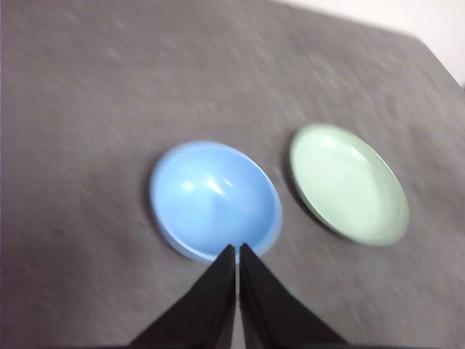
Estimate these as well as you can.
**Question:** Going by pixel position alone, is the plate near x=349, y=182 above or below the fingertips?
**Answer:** Above

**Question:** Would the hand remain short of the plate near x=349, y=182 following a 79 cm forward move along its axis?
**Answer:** No

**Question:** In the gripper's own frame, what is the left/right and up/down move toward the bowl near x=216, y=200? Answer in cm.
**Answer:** left by 2.6 / down by 9.0

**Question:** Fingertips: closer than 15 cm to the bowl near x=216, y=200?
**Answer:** No

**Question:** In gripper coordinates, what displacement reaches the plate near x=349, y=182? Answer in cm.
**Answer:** right by 17.1 / down by 12.0 / forward by 37.1

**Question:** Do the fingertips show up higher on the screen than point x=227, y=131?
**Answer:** No

